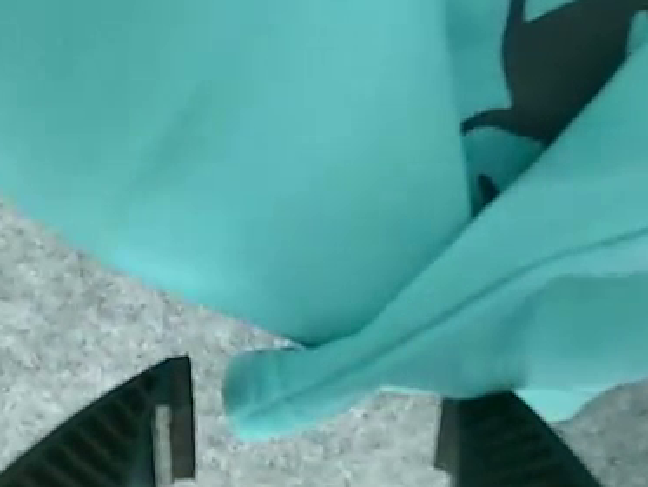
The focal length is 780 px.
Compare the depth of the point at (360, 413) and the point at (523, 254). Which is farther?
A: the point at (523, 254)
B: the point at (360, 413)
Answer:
B
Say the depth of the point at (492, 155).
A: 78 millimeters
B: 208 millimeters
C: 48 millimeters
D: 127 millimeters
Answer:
D
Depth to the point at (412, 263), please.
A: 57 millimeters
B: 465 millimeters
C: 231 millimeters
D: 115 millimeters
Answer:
D
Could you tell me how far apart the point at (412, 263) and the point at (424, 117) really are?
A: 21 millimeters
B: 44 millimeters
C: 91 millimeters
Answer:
A
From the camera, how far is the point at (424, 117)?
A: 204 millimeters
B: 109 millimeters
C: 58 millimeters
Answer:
B
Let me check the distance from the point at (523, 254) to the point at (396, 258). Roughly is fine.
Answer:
17 millimeters
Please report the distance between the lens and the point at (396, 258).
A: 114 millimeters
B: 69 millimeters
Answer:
A
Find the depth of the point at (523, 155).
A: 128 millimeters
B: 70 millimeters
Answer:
A
